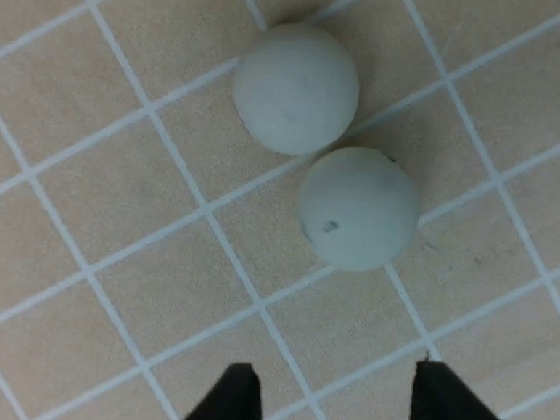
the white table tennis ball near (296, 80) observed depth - 19.3 cm
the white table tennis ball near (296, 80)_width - 3.7 cm
